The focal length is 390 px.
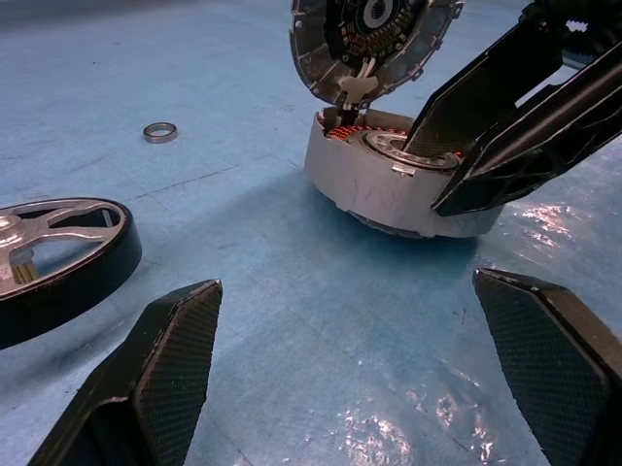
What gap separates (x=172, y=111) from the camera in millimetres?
266

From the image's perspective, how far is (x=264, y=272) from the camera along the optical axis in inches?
6.34

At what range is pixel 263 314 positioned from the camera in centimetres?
14.6

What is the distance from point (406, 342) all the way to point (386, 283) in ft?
0.09

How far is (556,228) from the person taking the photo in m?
0.19

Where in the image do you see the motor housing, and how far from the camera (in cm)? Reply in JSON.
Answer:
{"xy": [388, 184], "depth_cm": 15.0}

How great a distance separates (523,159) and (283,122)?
172 mm

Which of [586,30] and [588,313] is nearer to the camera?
[588,313]

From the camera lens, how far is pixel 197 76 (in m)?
0.31

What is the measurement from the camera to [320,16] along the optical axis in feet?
0.48

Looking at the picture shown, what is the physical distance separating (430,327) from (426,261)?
3.5 cm

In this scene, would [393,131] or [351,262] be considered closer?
[351,262]

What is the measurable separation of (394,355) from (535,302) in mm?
67

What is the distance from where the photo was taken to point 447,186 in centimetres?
14.3

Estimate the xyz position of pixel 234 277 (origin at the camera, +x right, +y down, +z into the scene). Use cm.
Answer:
(-3.3, 1.7, 15.8)

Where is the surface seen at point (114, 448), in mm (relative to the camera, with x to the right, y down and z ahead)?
(-32, 34, 60)

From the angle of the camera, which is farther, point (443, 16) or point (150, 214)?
point (150, 214)

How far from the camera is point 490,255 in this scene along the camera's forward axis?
0.17 m
